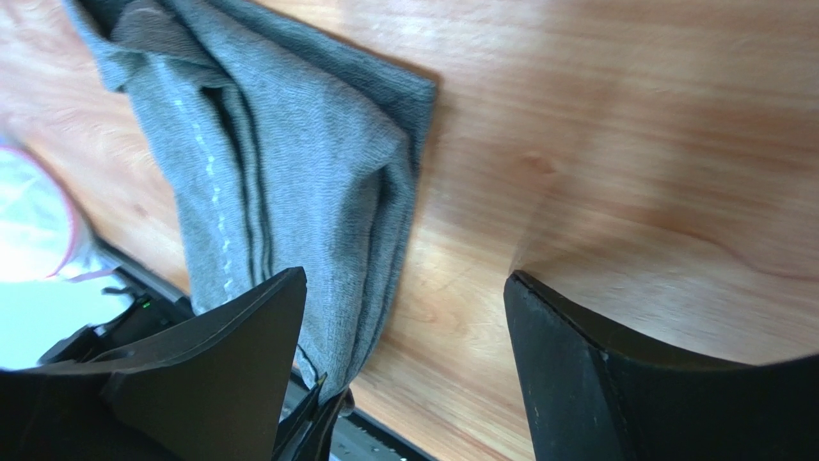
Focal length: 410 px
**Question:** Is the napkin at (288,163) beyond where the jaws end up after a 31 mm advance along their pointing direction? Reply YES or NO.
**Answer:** YES

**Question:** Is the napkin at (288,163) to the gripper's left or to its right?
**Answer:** Left

